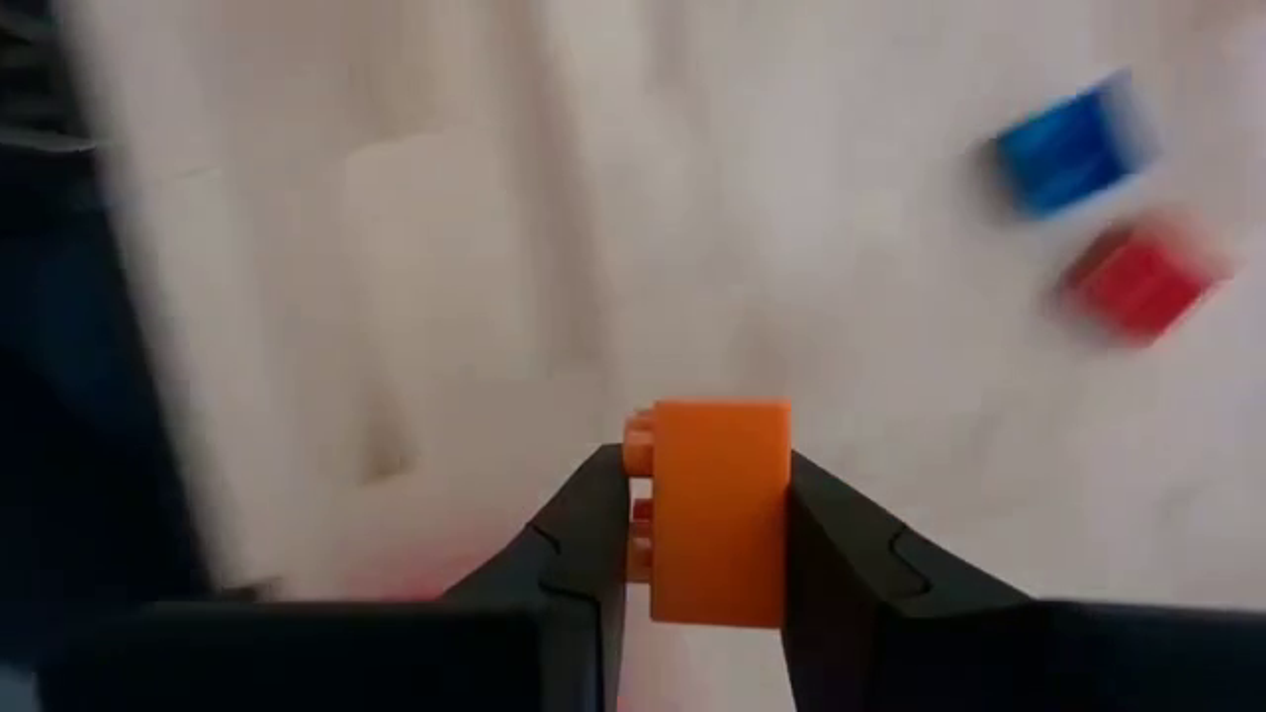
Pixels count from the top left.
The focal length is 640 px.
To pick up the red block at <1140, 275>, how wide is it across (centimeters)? 4.5 centimeters
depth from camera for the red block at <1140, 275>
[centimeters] 21.5 centimeters
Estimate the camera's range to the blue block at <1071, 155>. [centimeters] 20.3 centimeters
